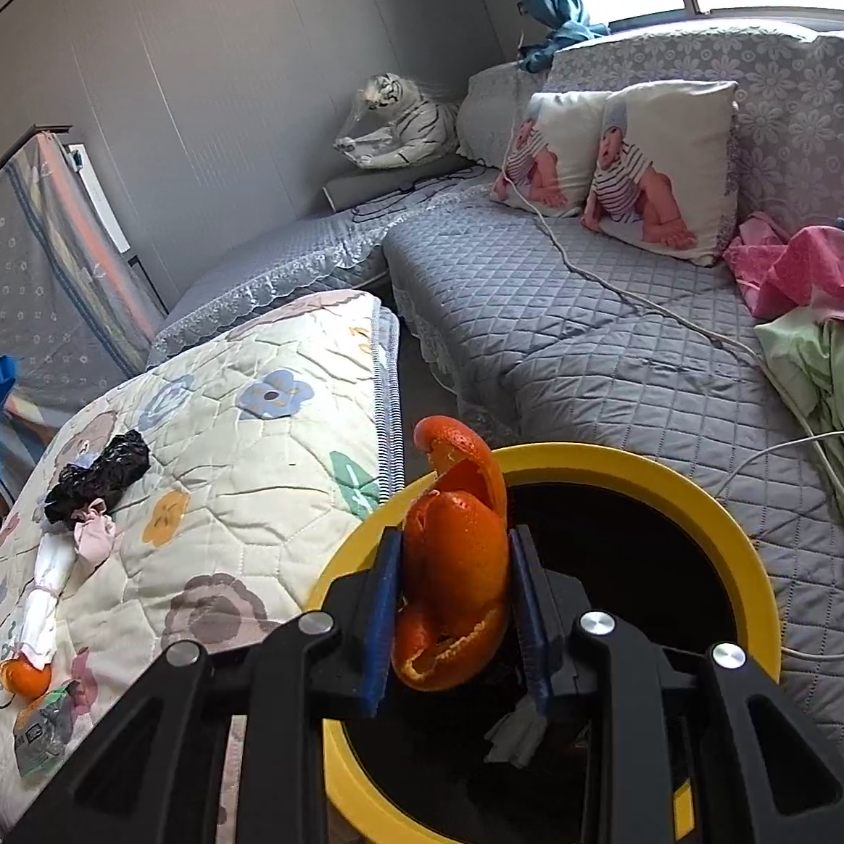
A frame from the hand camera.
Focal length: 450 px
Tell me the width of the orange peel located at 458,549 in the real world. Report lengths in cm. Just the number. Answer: 2.7
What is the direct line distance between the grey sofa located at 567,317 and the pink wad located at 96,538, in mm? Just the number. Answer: 640
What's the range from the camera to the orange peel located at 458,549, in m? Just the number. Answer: 0.102
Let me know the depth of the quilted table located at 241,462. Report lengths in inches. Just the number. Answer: 13.1
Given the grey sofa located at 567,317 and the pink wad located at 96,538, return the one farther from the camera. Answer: grey sofa
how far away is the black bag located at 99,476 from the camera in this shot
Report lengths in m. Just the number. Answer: 0.329
